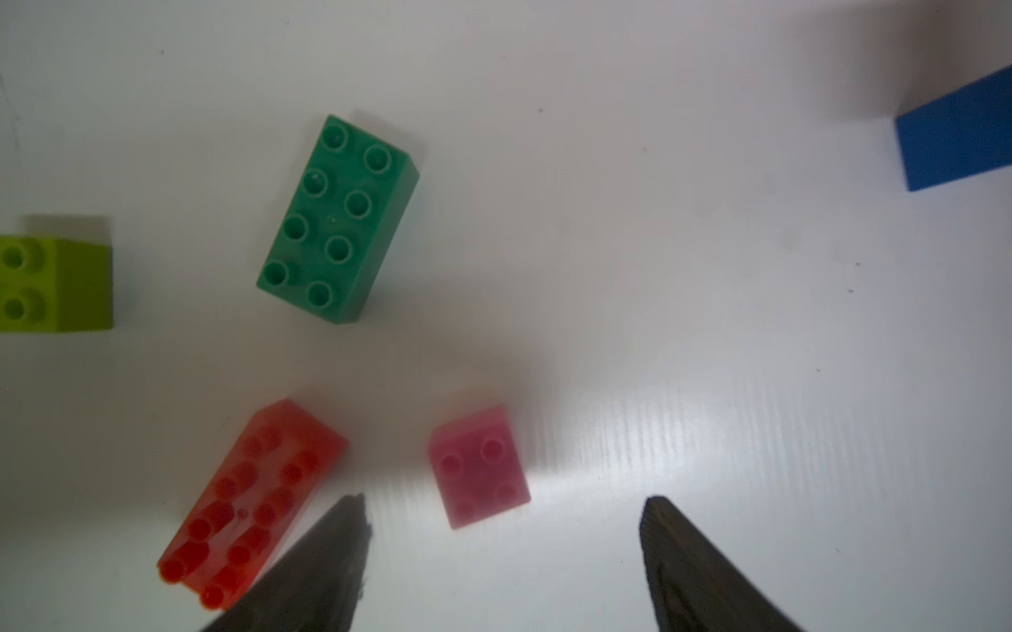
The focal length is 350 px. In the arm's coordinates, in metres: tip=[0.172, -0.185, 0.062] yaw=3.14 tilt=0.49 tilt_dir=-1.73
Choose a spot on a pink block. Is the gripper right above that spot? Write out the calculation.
Pink block: pixel (472, 451)
Going straight down, the gripper lands at: (496, 462)
Error right in the image ≈ -0.009 m
Error up in the image ≈ 0.004 m
Image right, in the arm's axes = (cos(yaw), sin(yaw)) = (cos(3.14), sin(3.14)) = (-1.000, 0.002)
Image up, in the arm's axes = (-sin(yaw), cos(yaw)) = (-0.002, -1.000)
Move = error right × image right + error up × image up = -0.009 × (-1.000, 0.002) + 0.004 × (-0.002, -1.000) = (0.009, -0.004) m
Goal = tip + move = (0.172, -0.185) + (0.009, -0.004) = (0.181, -0.189) m
Length of the move = √(0.009² + (-0.004)²) = 0.010 m
Lined up (within 0.02 m)? 0.010 < 0.02, so yes
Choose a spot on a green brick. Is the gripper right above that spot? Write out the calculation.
Green brick: pixel (360, 176)
Going straight down, the gripper lands at: (496, 462)
Error right in the image ≈ -0.048 m
Error up in the image ≈ 0.097 m
Image right, in the arm's axes = (cos(yaw), sin(yaw)) = (cos(3.14), sin(3.14)) = (-1.000, 0.002)
Image up, in the arm's axes = (-sin(yaw), cos(yaw)) = (-0.002, -1.000)
Move = error right × image right + error up × image up = -0.048 × (-1.000, 0.002) + 0.097 × (-0.002, -1.000) = (0.048, -0.097) m
Goal = tip + move = (0.172, -0.185) + (0.048, -0.097) = (0.220, -0.282) m
Length of the move = √(0.048² + (-0.097)²) = 0.108 m
Lined up (within 0.02 m)? 0.108 ≥ 0.02, so no
